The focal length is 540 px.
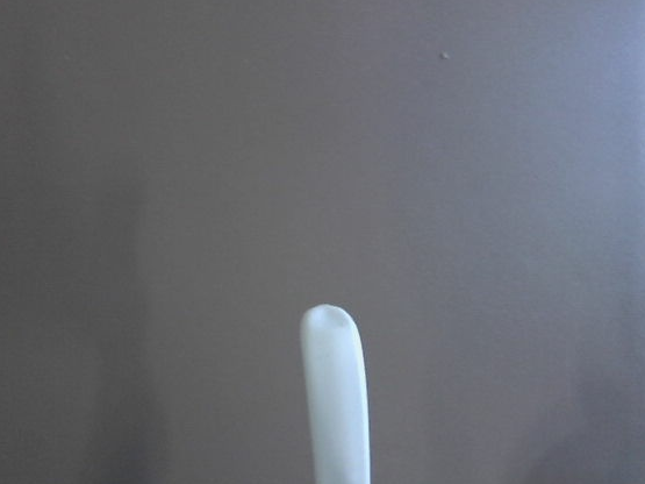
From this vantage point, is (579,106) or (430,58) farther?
(579,106)

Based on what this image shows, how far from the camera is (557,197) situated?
0.312 metres

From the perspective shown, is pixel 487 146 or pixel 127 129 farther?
pixel 487 146

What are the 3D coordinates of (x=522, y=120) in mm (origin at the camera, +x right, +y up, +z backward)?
(111, 68, -305)

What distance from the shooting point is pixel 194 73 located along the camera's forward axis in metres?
0.242

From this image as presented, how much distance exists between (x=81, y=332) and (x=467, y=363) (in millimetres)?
192

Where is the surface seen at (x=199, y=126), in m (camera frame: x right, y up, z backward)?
(-0.056, 0.052, -0.243)

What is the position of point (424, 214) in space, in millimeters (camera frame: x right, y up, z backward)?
(53, 14, -282)

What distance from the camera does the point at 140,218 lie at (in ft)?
0.766

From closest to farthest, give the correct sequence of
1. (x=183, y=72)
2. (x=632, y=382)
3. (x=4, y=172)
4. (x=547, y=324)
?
(x=4, y=172)
(x=183, y=72)
(x=547, y=324)
(x=632, y=382)

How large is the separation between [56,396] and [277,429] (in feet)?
0.321

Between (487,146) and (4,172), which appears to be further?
(487,146)

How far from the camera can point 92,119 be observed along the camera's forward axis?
0.227 metres

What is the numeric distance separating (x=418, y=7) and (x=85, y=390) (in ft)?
0.803

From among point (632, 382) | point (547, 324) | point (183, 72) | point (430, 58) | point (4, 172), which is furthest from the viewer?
point (632, 382)

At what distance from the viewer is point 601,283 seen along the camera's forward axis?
1.057 ft

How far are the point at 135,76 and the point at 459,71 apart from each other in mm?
166

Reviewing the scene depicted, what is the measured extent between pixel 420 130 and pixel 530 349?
0.445 feet

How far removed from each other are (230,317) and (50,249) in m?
0.081

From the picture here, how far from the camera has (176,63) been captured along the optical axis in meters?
0.239

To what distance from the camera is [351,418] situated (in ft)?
0.468

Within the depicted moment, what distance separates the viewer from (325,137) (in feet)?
0.866

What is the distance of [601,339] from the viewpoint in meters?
0.322
